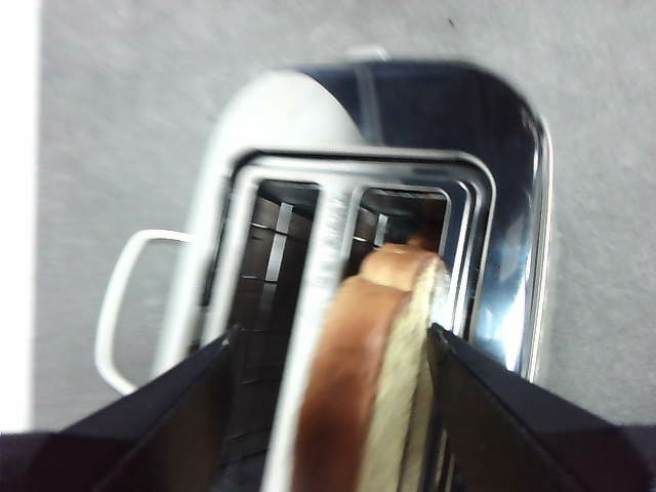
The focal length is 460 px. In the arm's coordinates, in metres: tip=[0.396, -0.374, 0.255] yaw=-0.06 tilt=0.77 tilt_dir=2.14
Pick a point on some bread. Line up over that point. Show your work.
Bread: pixel (349, 411)
Where the gripper would land: (339, 358)
Gap right in the picture: about 0.003 m
Gap up in the picture: about -0.013 m
Picture right, in the arm's axes = (cos(yaw), sin(yaw)) = (cos(-0.06), sin(-0.06)) = (0.998, -0.060)
Picture up, in the arm's axes = (-sin(yaw), cos(yaw)) = (0.060, 0.998)
Move = gap right * picture right + gap up * picture up = 0.003 * (0.998, -0.060) + (-0.013) * (0.060, 0.998) = (0.002, -0.013) m
New position = tip + move = (0.396, -0.374) + (0.002, -0.013) = (0.398, -0.387) m
Length of the move = sqrt(0.002^2 + (-0.013)^2) = 0.013 m
Lined up before the move (within 0.02 m)? 0.013 < 0.02, so yes
